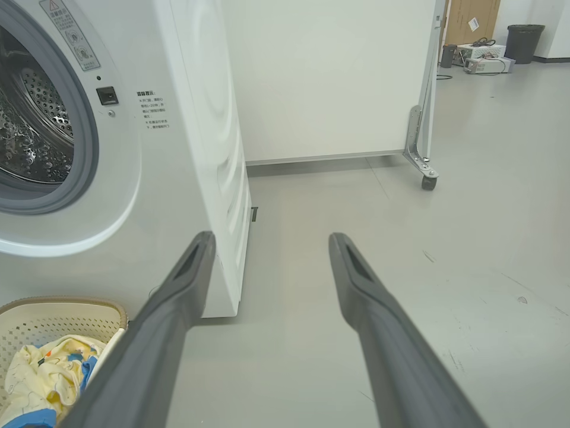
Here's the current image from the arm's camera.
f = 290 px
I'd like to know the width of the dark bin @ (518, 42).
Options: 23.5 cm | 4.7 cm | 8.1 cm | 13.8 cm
23.5 cm
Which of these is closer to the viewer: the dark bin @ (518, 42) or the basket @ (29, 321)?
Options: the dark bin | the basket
the basket
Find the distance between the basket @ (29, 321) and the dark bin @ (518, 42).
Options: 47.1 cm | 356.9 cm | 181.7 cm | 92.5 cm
356.9 cm
